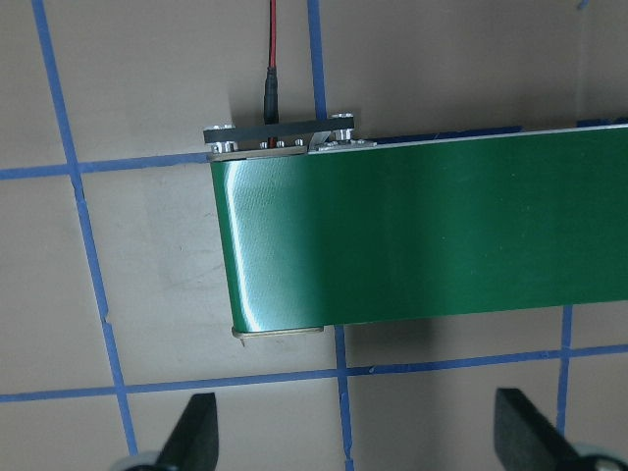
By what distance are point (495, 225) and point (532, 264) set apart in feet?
0.159

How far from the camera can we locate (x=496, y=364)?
0.491 metres

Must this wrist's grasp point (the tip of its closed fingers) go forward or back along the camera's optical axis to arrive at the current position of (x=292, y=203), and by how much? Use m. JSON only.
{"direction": "forward", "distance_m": 0.210}

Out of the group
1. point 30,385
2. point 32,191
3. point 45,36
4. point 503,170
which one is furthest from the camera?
point 30,385

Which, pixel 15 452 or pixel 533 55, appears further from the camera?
pixel 15 452

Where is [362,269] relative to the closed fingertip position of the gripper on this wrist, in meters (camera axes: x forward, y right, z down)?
(0.224, 0.026, -0.030)

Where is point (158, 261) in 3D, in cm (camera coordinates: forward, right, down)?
(45.5, -15.8, 2.4)

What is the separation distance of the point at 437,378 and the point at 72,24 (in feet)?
1.622

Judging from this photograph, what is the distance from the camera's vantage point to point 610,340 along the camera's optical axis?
1.593ft

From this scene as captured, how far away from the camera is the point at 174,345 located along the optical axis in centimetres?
47.9

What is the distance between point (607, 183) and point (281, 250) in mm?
271

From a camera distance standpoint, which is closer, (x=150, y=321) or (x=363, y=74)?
(x=363, y=74)

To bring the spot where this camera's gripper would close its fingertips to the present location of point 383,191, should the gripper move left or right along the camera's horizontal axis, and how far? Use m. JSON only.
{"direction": "right", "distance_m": 0.041}

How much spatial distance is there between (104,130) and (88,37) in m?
0.081

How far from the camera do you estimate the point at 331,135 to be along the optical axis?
39.2 centimetres

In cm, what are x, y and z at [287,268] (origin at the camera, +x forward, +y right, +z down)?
(38.3, -2.5, 2.6)

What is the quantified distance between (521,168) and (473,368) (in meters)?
0.234

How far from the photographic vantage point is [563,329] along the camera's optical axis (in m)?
0.481

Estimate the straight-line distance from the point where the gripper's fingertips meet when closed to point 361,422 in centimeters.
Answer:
37.9

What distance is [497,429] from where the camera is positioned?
14.3cm

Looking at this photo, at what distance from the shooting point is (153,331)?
0.474 m

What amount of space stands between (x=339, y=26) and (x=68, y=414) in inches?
19.30

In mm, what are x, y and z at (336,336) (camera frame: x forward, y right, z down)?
(479, 20, 104)

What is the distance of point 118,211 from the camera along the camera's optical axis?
442 mm

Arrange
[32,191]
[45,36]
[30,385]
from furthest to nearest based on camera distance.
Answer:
[30,385]
[32,191]
[45,36]

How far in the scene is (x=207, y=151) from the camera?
0.428m

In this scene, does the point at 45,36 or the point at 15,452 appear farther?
the point at 15,452
